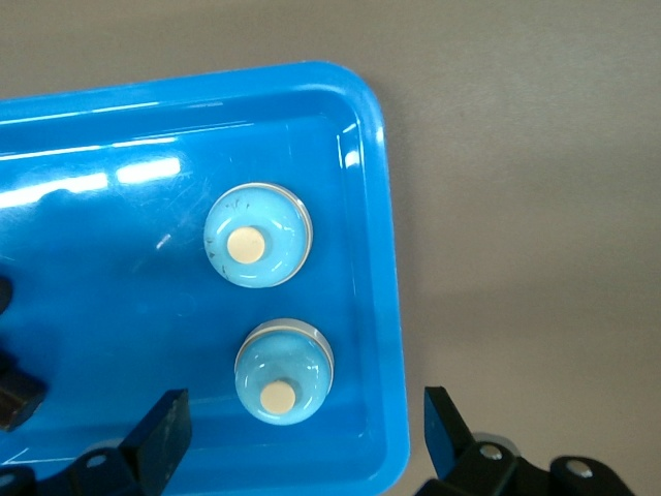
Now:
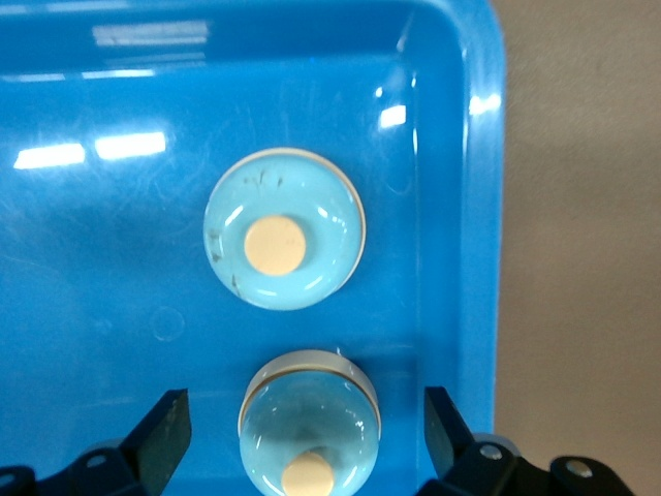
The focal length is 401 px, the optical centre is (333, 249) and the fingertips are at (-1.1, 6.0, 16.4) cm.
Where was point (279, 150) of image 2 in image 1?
[250, 184]
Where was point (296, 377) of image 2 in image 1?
[271, 335]
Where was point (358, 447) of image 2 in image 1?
[312, 378]
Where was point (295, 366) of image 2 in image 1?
[271, 327]
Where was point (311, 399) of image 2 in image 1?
[280, 348]
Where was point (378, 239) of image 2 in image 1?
[323, 237]
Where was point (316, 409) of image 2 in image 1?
[283, 354]
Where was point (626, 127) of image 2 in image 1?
[486, 153]
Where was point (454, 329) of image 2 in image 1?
[371, 296]
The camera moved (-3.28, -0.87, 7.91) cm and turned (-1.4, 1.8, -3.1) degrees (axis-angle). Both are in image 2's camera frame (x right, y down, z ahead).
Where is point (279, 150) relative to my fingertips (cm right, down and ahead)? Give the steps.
Same point in image 1: (250, 184)
Lens distortion: small
Without the rotation = (250, 184) rotated by (1.4, -1.8, 3.1) degrees = (240, 169)
Parallax in x = 240 - 279 = -39 px
Pixels from centre = 240 - 333 = -93 px
Depth = (focal length * move right - pixels from centre * move ahead) / parallax = (401 * (-3.28) - (-93) * 7.91) / (-39) = (-1315.28 - (-735.63)) / (-39) = -579.65 / (-39) = 14.9 cm
Right of the camera = (x - centre x) * depth / focal length = (279 - 333) * 14.9 / 401 = -2.0 cm
Down from the camera = (y - centre y) * depth / focal length = (150 - 249) * 14.9 / 401 = -3.7 cm
Offset = (right, down, depth) - fingertips = (-2.0, -3.7, 14.9) - (-1.1, 6.0, 16.4) = (-0.9, -9.7, -1.5) cm
Would the fingertips close on that exact spot? no
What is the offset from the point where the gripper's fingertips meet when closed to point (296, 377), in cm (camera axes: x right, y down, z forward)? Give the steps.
Same point in image 1: (271, 335)
Lens distortion: small
Without the rotation = (271, 335) rotated by (1.4, -1.8, 3.1) degrees = (254, 321)
Parallax in y = 321 - 377 = -56 px
Pixels from centre = 321 - 249 = 72 px
Depth = (focal length * move down - pixels from centre * move ahead) / parallax = (401 * (-0.87) - 72 * 7.91) / (-56) = (-348.87 - 569.52) / (-56) = -918.39 / (-56) = 16.4 cm
Right of the camera = (x - centre x) * depth / focal length = (296 - 333) * 16.4 / 401 = -1.5 cm
Down from the camera = (y - centre y) * depth / focal length = (377 - 249) * 16.4 / 401 = 5.2 cm
Offset = (right, down, depth) - fingertips = (-1.5, 5.2, 16.4) - (-1.1, 6.0, 16.4) = (-0.4, -0.8, 0.0) cm
Would the fingertips close on that exact spot? yes
